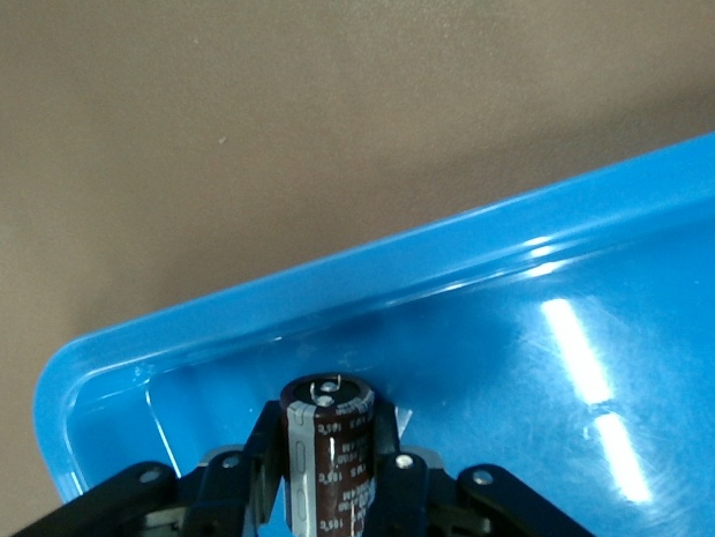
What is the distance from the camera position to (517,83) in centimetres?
13.0

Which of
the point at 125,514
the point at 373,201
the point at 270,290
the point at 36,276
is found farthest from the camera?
the point at 36,276

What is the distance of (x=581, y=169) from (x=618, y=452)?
9.0 cm

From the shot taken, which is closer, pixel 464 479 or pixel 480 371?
pixel 464 479

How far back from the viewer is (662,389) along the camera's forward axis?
0.441ft

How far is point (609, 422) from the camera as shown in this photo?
5.48 inches

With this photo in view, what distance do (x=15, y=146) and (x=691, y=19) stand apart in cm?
22.3

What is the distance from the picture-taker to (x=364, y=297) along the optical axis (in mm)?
116

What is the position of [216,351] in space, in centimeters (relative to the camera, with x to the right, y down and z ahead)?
(-5.1, 3.0, 16.1)

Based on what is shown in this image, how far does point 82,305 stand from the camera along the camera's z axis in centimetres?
17.4

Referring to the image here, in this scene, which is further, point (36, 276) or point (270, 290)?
point (36, 276)

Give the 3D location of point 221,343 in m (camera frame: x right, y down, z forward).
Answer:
(-0.039, 0.022, 0.129)

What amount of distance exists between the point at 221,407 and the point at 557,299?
0.122 metres

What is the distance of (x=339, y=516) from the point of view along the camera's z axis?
0.133 meters

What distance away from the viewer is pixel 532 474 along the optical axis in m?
0.147

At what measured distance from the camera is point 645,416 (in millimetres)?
137

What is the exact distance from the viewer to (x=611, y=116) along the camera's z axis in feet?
0.416

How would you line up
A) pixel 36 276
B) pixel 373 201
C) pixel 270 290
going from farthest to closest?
pixel 36 276 → pixel 373 201 → pixel 270 290

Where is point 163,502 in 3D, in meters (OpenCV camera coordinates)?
(-0.047, 0.056, 0.106)

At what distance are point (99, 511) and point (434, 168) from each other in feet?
0.405

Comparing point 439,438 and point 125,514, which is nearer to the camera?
point 125,514

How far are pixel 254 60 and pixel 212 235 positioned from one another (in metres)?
0.059

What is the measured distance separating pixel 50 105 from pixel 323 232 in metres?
0.111
